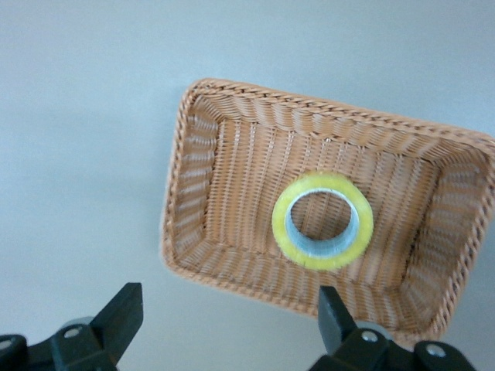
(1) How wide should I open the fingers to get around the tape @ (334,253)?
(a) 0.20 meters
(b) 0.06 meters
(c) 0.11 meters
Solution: c
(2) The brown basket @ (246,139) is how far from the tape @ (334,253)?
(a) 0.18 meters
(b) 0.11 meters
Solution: a
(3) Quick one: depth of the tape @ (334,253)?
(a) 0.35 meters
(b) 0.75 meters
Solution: a
